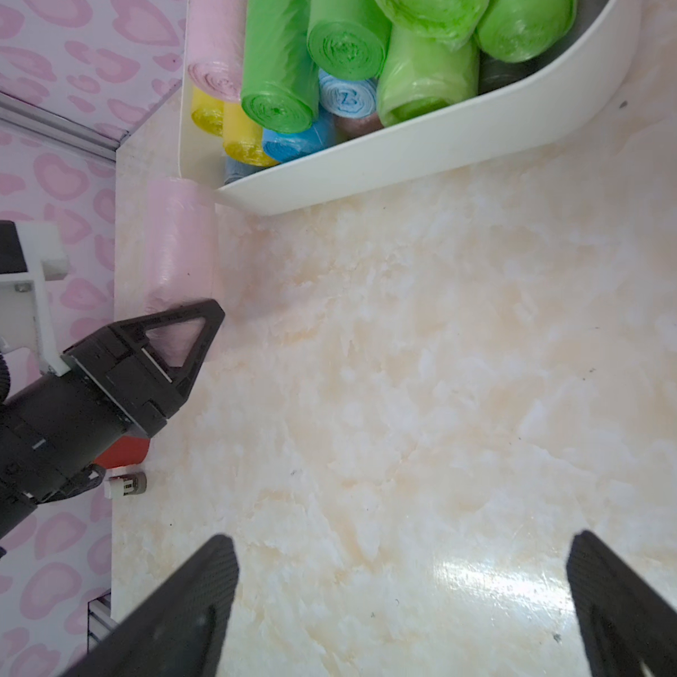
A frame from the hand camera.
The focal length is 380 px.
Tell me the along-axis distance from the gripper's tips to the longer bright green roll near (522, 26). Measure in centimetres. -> 16cm.
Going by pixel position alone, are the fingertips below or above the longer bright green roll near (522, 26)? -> Below.
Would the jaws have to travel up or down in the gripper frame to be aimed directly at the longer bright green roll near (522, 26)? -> Up.
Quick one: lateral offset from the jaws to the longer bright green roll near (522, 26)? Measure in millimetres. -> 57mm right.
